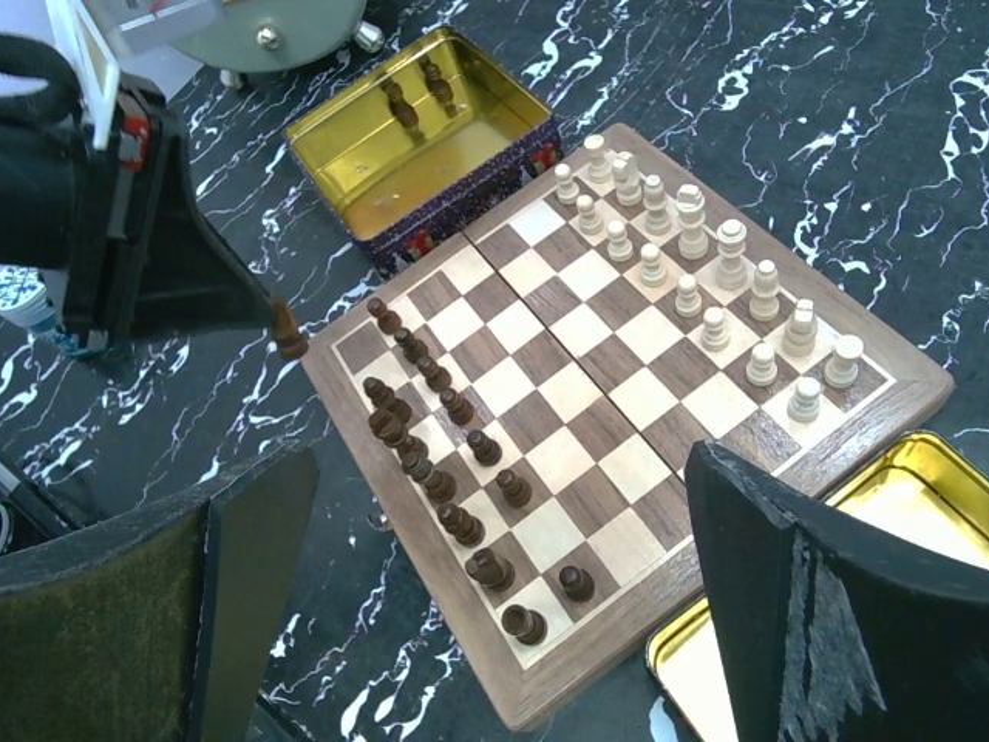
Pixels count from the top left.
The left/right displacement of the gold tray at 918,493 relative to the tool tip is 8 inches to the right.
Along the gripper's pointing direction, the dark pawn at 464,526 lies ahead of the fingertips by 3 inches.
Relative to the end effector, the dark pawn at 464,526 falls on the left.
